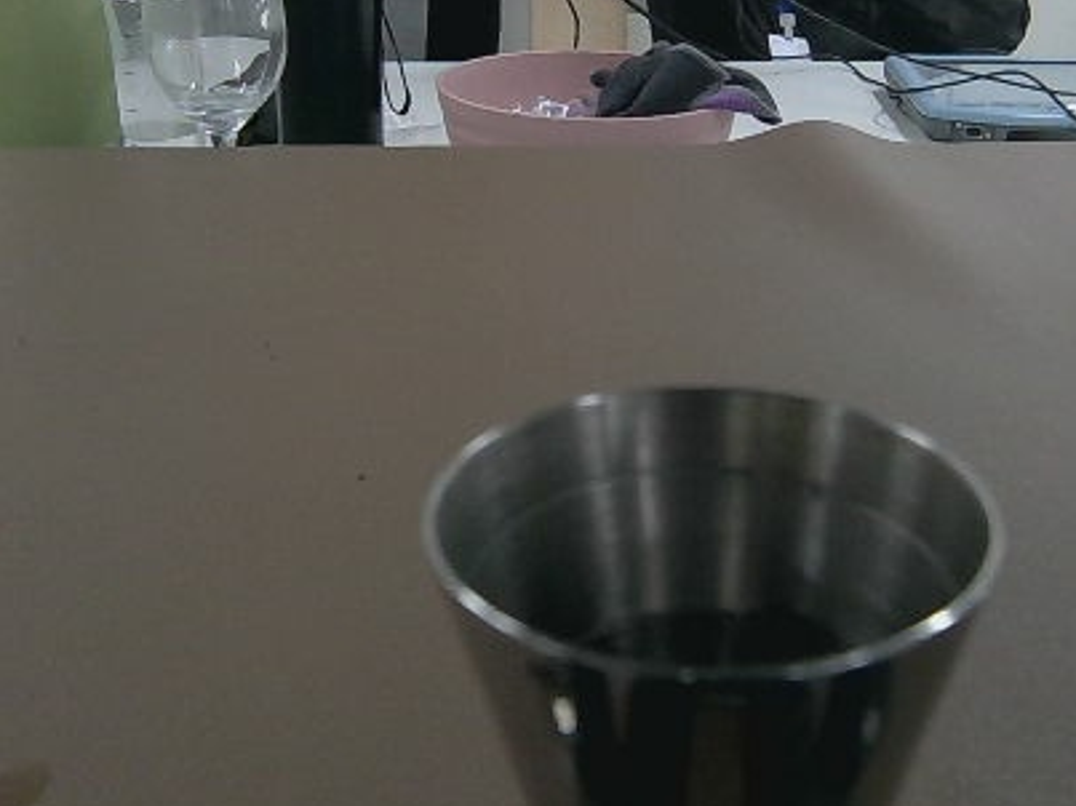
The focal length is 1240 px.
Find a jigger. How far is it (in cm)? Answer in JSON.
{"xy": [716, 591], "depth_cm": 12.0}
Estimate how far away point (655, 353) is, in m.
0.405
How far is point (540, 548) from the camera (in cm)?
11.7
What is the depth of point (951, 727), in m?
0.246
